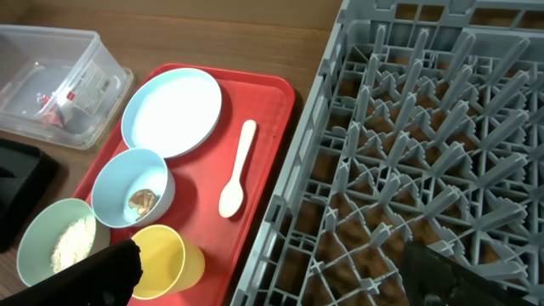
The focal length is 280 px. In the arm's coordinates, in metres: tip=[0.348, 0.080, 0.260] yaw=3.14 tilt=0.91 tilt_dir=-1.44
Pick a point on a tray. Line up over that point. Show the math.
Tray: pixel (257, 93)
Where the gripper would land: (305, 281)
Error right in the picture ~ -0.066 m
Error up in the picture ~ 0.291 m
Picture right, in the arm's axes = (cos(yaw), sin(yaw)) = (cos(3.14), sin(3.14)) = (-1.000, 0.002)
Picture up, in the arm's axes = (-sin(yaw), cos(yaw)) = (-0.002, -1.000)
Move = error right * picture right + error up * picture up = -0.066 * (-1.000, 0.002) + 0.291 * (-0.002, -1.000) = (0.065, -0.291) m
New position = tip + move = (0.348, 0.080) + (0.065, -0.291) = (0.413, -0.211) m
Length of the move = sqrt(0.065**2 + (-0.291)**2) = 0.298 m
Lined up before the move (within 0.02 m)? 0.298 >= 0.02, so no
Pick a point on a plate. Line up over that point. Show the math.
Plate: pixel (172, 111)
Where the gripper would land: (305, 281)
Error right in the picture ~ -0.220 m
Error up in the picture ~ 0.273 m
Picture right, in the arm's axes = (cos(yaw), sin(yaw)) = (cos(3.14), sin(3.14)) = (-1.000, 0.002)
Picture up, in the arm's axes = (-sin(yaw), cos(yaw)) = (-0.002, -1.000)
Move = error right * picture right + error up * picture up = -0.220 * (-1.000, 0.002) + 0.273 * (-0.002, -1.000) = (0.219, -0.273) m
New position = tip + move = (0.348, 0.080) + (0.219, -0.273) = (0.567, -0.193) m
Length of the move = sqrt(0.219**2 + (-0.273)**2) = 0.350 m
Lined up before the move (within 0.02 m)? 0.350 >= 0.02, so no
